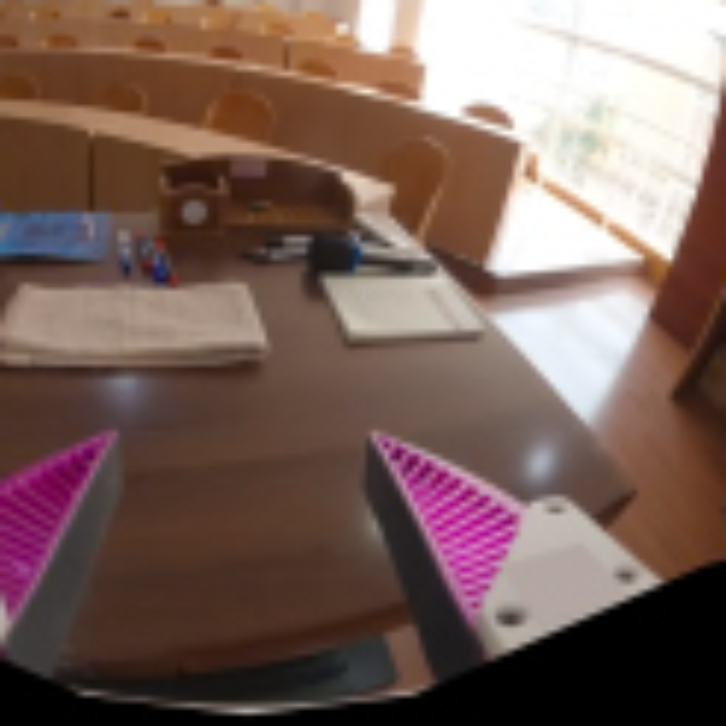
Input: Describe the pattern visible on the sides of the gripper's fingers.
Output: The finger sides show a row of parallel magenta ribs with gaps between them.
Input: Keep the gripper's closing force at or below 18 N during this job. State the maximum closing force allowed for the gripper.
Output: 18 N
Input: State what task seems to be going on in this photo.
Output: A gripper is held open over a desk, perhaps about to handle the folded cloth or another item there, though the exact task isn't clear.
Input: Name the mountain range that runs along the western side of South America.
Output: The Andes run along the western side of South America.
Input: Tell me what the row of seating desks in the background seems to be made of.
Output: The desks in the background seem to be made of wood.
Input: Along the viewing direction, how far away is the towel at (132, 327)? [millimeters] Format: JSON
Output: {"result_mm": 677}
